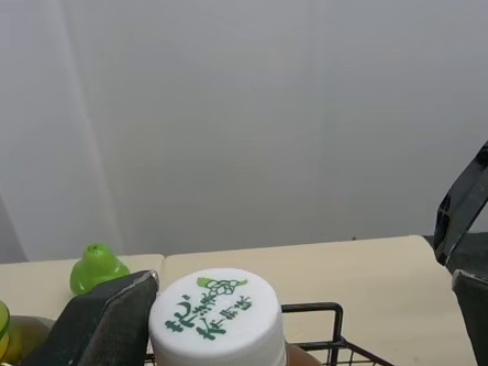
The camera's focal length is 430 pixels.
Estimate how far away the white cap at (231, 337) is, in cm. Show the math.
Actual size ≈ 2.6 cm
Edges: (153, 347), (281, 331)
Apparent size = √((281 − 153)² + (347 − 331)²) = 129 px
Distance from the camera = focal length × actual size ÷ apparent size = 430 × 2.6 ÷ 129 = 8.7 cm
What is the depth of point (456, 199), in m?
0.18
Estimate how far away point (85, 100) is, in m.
1.00
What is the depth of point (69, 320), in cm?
6.9
